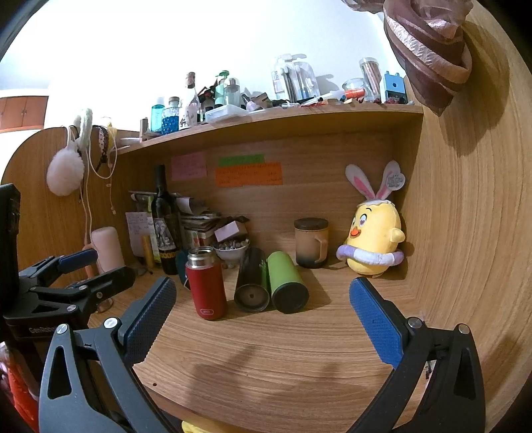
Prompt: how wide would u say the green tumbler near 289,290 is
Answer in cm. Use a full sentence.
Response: To fit around the green tumbler near 289,290, the fingers should spread 5.8 centimetres.

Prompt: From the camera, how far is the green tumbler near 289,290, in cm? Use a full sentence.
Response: The green tumbler near 289,290 appears at a camera distance of 33.6 centimetres.

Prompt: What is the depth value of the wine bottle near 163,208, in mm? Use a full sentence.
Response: From the viewpoint of this photo, the wine bottle near 163,208 is 484 millimetres away.

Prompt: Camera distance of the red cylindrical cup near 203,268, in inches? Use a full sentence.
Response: The red cylindrical cup near 203,268 has a depth from the camera of 12.3 inches.

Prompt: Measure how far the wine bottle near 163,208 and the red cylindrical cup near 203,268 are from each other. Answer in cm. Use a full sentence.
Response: The red cylindrical cup near 203,268 lies at a distance from the wine bottle near 163,208 of about 25.9 centimetres.

